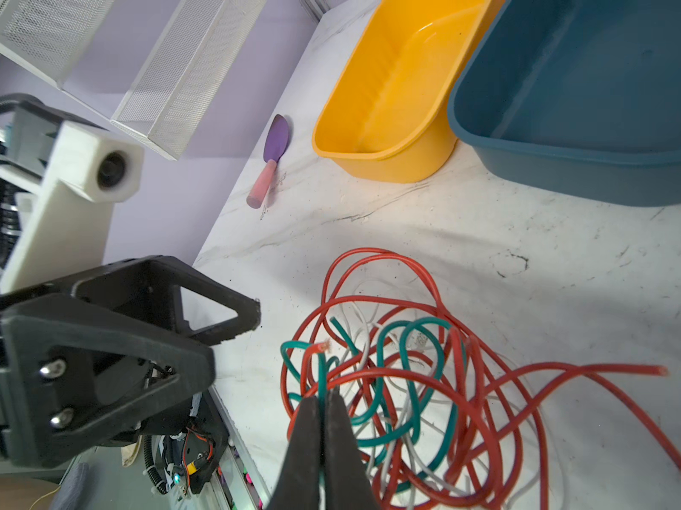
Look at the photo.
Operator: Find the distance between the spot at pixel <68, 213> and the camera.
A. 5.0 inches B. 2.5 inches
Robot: A
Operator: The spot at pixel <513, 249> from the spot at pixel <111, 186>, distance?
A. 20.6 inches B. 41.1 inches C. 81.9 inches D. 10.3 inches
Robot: D
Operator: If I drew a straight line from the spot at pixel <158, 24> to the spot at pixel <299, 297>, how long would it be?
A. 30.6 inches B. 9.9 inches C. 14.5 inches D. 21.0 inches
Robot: D
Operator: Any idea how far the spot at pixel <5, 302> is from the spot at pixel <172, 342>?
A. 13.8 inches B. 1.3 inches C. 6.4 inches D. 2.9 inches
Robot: D
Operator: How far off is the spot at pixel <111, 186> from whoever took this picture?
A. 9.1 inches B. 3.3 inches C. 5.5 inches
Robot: C
